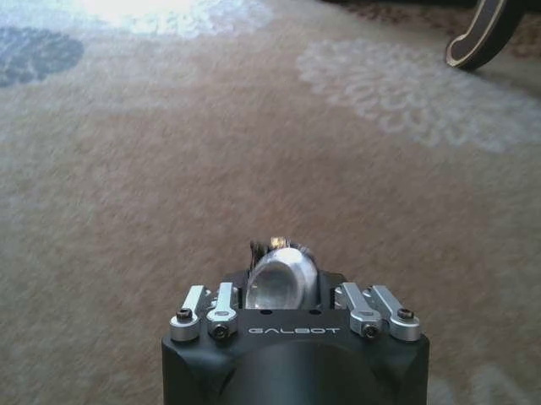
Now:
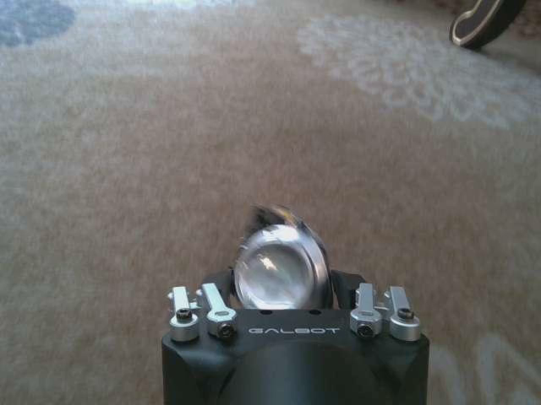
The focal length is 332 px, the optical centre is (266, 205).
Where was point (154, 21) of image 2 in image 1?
[159, 52]
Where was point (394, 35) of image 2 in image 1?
[390, 59]
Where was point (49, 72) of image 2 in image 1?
[60, 107]
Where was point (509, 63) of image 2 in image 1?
[503, 84]
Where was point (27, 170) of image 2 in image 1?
[41, 207]
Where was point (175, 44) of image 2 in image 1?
[179, 75]
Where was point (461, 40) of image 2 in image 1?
[456, 63]
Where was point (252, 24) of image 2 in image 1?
[253, 52]
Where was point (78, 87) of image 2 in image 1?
[87, 122]
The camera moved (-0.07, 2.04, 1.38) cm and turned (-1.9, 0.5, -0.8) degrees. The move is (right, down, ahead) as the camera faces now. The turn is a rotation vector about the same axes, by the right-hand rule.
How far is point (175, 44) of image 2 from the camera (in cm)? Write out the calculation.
In image 1: (179, 75)
Lens distortion: small
Corrected for the turn = (179, 75) rotated by (1.9, -0.5, 0.8) degrees = (177, 61)
Parallax in y = 61 − 44 = 17 px
Pixels from centre = 61 − 205 = -144 px
Depth = (focal length × move down − pixels from centre × move ahead) / parallax = (332 × 2.04 − (-144) × 1.38) / 17 = (677.28 − (-198.72)) / 17 = 876 / 17 = 51.5 cm
